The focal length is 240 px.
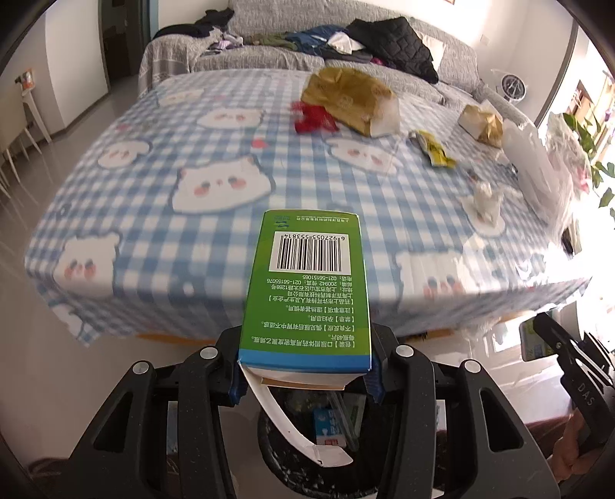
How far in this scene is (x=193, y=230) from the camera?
185 millimetres

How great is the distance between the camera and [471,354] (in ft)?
2.05

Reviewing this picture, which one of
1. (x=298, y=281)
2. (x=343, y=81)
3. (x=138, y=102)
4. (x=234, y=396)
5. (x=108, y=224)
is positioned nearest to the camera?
(x=234, y=396)

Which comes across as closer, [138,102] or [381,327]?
[381,327]

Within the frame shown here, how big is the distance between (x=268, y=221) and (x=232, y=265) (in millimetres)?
80

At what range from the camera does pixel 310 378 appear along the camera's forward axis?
0.08m

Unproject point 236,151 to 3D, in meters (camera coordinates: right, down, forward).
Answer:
(-0.080, -0.118, 0.251)

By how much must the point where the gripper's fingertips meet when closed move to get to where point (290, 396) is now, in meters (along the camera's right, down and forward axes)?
(-0.034, 0.287, 0.327)

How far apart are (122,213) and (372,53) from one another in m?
1.43

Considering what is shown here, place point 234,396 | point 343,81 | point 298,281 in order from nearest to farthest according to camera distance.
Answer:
point 234,396, point 298,281, point 343,81

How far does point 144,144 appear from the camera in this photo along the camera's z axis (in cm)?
24.9

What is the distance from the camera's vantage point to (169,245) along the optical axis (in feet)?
0.57

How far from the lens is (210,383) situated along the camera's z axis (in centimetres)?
6.3

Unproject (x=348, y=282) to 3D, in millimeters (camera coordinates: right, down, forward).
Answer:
(16, 12, 89)

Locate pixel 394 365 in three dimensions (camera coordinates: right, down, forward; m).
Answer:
(0.031, 0.039, 0.072)

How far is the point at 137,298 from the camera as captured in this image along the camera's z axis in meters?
0.15

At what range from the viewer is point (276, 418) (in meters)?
0.07

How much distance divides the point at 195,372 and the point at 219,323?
0.14 metres

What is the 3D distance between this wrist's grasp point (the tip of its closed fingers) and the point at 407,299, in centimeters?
9.8

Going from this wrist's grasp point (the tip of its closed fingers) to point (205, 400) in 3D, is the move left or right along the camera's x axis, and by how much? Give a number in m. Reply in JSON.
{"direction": "left", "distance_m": 0.028}

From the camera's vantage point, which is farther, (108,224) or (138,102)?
(138,102)

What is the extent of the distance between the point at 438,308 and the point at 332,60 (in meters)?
1.17

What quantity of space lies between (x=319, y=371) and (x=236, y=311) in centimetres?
11.5

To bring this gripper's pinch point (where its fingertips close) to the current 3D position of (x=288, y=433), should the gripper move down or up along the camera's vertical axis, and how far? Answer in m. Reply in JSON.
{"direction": "down", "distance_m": 0.028}

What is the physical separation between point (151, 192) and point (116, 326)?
0.625 ft

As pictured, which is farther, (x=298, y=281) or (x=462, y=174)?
(x=462, y=174)

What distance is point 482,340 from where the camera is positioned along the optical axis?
0.66 metres
